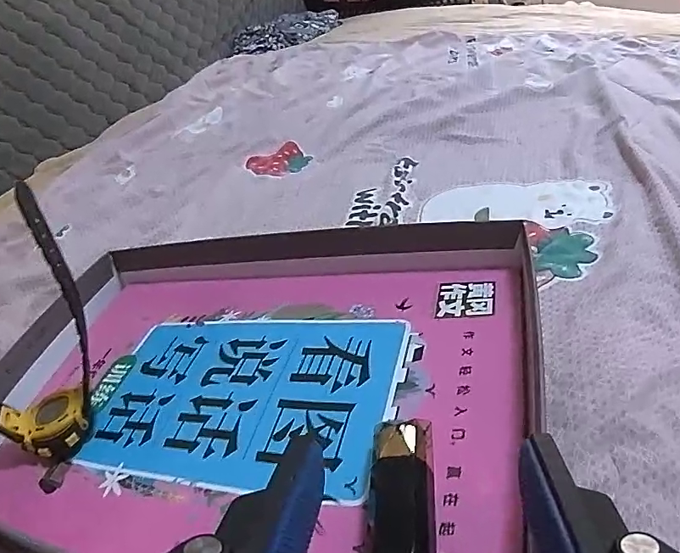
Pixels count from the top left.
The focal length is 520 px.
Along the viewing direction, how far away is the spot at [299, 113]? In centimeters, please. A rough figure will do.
I'd estimate 64 cm.
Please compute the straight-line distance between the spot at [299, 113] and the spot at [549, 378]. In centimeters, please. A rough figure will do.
About 52 cm.
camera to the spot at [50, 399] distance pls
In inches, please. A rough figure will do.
Estimated at 10 in.
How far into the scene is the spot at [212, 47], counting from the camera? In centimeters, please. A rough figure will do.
I'd estimate 127 cm.
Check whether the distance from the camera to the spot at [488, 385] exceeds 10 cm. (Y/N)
Y
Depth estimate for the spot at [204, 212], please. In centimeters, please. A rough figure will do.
About 47 cm from the camera.
